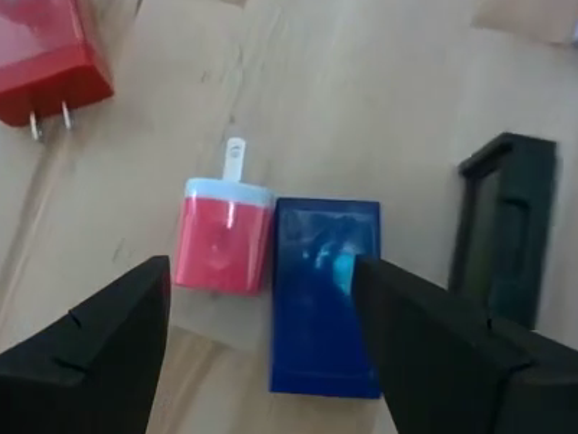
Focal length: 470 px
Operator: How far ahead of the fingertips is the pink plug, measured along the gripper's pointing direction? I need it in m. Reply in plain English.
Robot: 0.031 m in the pointing direction.
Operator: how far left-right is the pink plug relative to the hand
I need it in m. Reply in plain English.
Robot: For the pink plug: 0.009 m to the left.
